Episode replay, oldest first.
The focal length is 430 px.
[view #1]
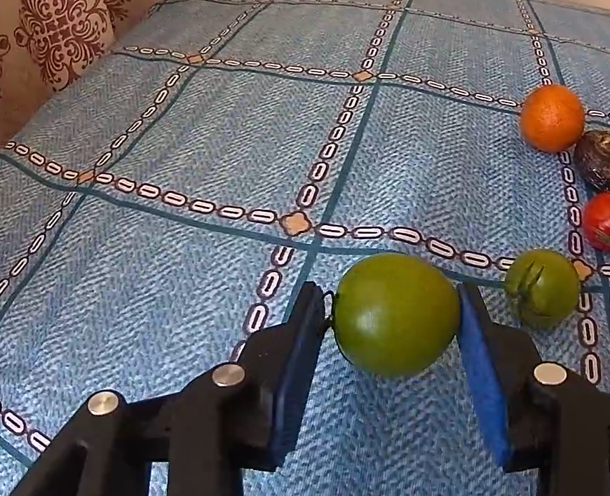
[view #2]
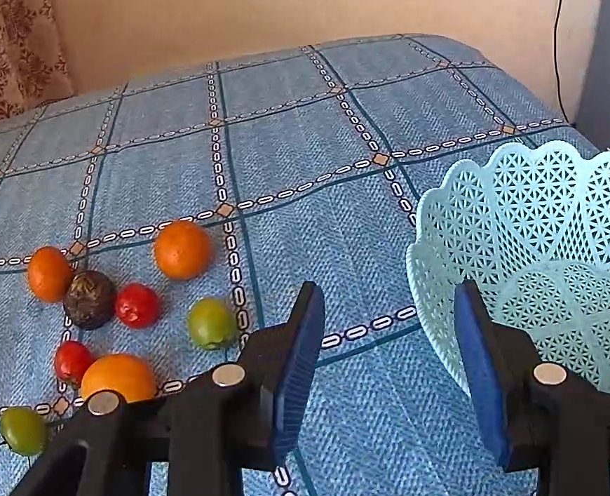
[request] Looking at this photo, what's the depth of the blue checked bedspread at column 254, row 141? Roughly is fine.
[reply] 375 millimeters
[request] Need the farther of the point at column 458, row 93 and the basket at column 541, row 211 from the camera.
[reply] The point at column 458, row 93
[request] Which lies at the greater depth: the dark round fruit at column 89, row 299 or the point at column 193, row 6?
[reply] The point at column 193, row 6
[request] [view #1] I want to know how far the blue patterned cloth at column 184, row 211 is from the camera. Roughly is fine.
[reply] 199 millimeters
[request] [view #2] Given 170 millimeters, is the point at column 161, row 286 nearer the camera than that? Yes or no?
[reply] No
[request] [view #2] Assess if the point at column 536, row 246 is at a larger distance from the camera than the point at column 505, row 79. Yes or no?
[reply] No
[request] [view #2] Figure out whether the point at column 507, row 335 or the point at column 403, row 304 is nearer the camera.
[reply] The point at column 507, row 335
